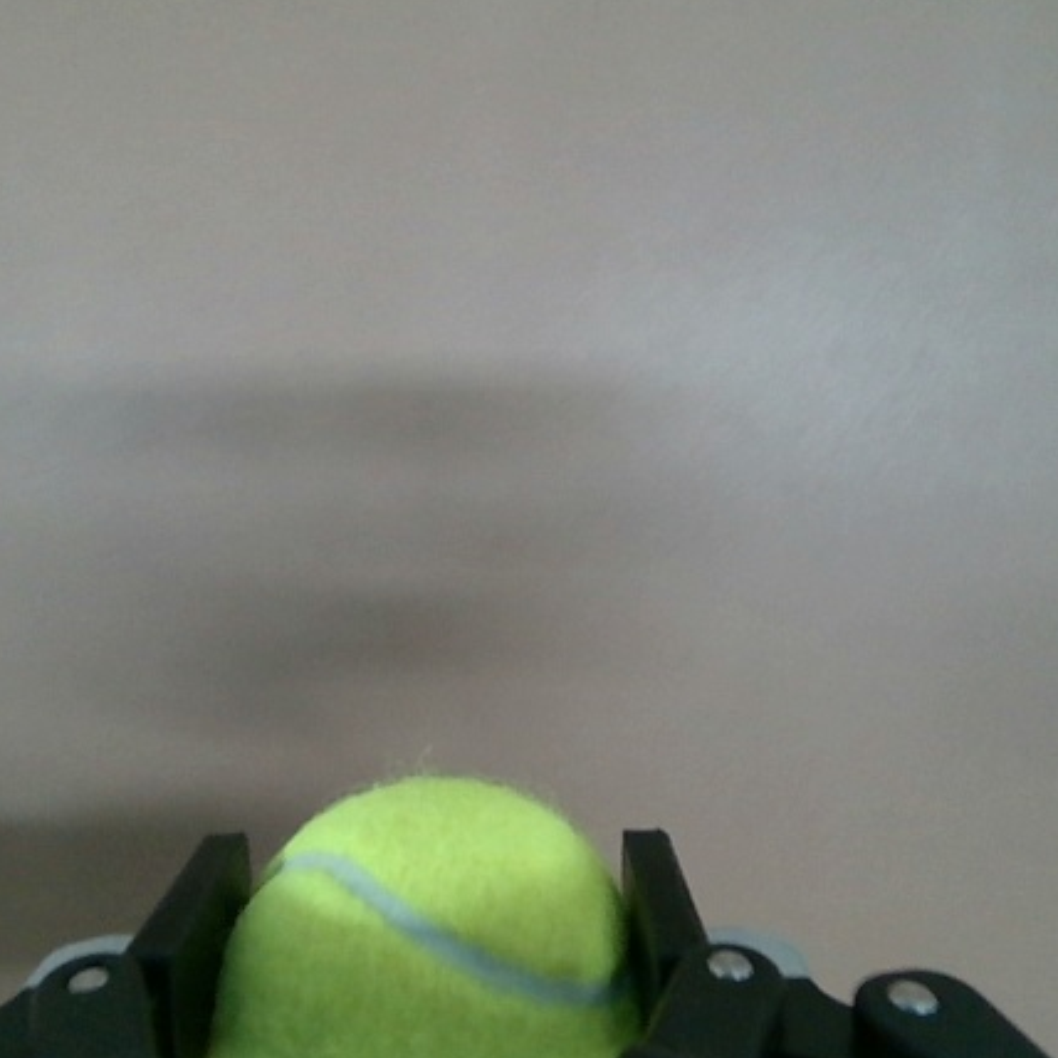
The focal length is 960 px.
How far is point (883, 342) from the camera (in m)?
0.371
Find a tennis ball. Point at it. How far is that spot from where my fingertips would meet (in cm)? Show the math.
Where the fingertips would meet: at (434, 871), depth ≈ 16.4 cm
Tennis ball: at (423, 962), depth ≈ 11.9 cm
Ahead = object depth − fingertip depth = 11.9 − 16.4 = -4.5 cm
Right of the fingertips ≈ 0.2 cm
Down from the fingertips ≈ -0.5 cm
Total distance = √(ahead² + right² + down²) = √((-4.5)² + 0.2² + (-0.5)²) = 4.5 cm
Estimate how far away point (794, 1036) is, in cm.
10.6
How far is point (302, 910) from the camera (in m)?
0.126
